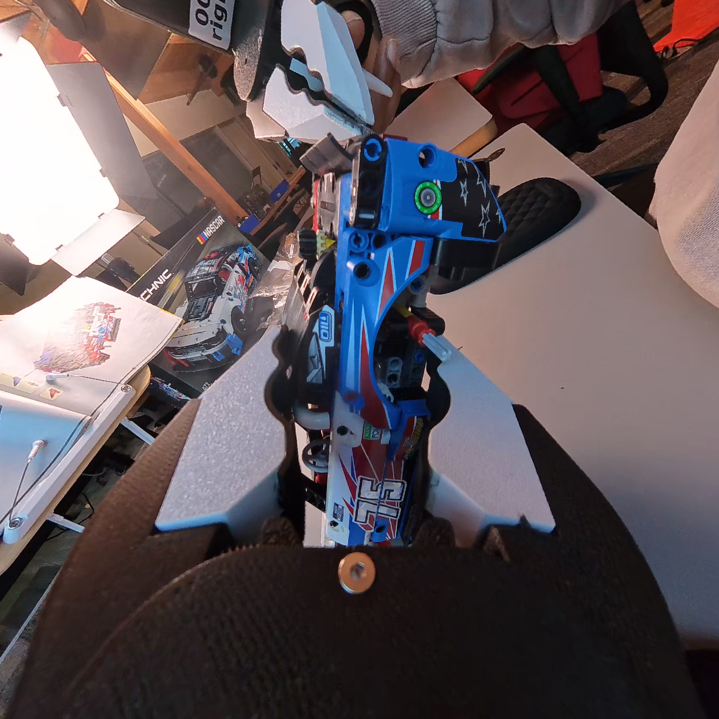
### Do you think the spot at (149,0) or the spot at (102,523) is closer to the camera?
Looking at the spot at (149,0) and the spot at (102,523), the camera sits closer to the spot at (102,523).

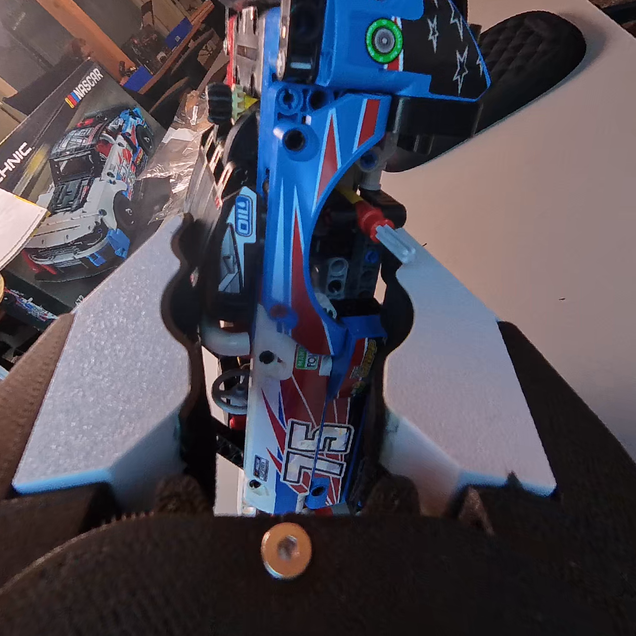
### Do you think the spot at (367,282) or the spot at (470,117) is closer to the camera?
Looking at the spot at (367,282) and the spot at (470,117), the camera sits closer to the spot at (470,117).

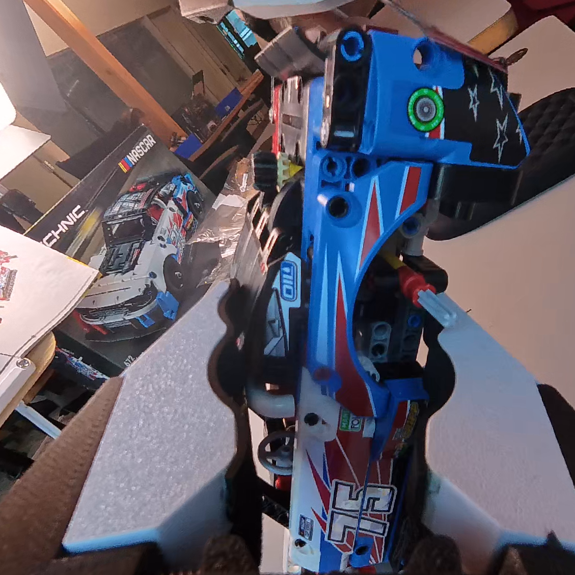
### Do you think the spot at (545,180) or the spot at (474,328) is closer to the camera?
Looking at the spot at (545,180) and the spot at (474,328), the camera sits closer to the spot at (474,328).

